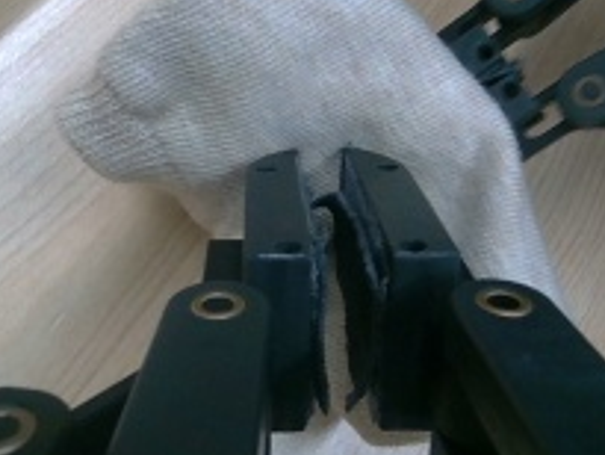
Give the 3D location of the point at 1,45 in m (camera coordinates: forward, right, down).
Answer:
(0.129, -0.063, -0.038)

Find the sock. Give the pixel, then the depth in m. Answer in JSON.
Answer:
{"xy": [299, 69], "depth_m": 0.088}

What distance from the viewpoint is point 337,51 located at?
88 millimetres

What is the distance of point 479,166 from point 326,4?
1.25 inches

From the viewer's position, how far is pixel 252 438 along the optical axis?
0.177 ft

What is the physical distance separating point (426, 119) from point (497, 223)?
0.02 meters

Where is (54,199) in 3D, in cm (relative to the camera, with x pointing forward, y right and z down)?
(12.5, -4.9, -0.6)

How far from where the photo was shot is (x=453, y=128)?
9.2 cm

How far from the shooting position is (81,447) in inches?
2.42

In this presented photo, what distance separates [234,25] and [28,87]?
6.7cm

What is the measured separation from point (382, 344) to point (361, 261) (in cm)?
1.3

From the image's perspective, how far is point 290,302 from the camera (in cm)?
7.4

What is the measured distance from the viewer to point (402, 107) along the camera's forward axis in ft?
0.30

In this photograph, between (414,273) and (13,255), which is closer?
(414,273)

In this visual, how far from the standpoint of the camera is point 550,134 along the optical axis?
0.11m

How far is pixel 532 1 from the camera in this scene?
0.338 ft

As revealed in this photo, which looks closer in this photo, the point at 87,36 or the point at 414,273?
the point at 414,273
